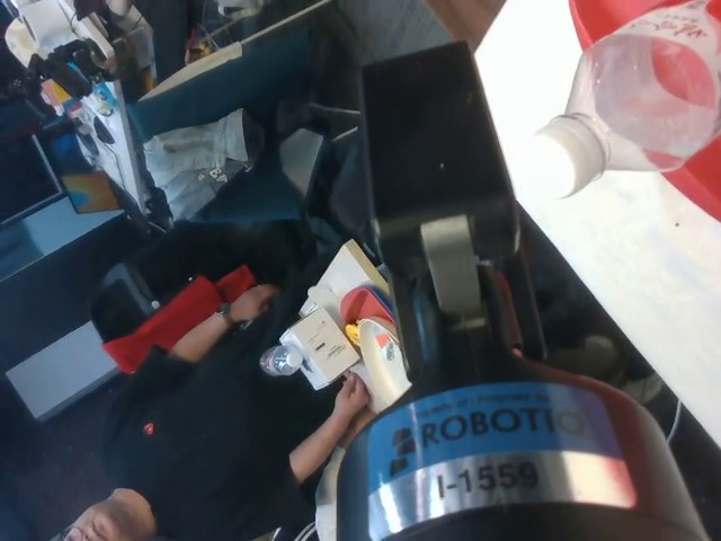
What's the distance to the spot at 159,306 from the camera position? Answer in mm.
approximately 2366 mm
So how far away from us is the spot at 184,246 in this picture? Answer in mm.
approximately 2463 mm
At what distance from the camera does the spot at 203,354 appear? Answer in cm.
approximately 189.2 cm
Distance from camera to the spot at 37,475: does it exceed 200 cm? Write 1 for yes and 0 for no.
1
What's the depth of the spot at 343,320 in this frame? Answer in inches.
approximately 59.2 in
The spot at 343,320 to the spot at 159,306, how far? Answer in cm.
approximately 108.3 cm
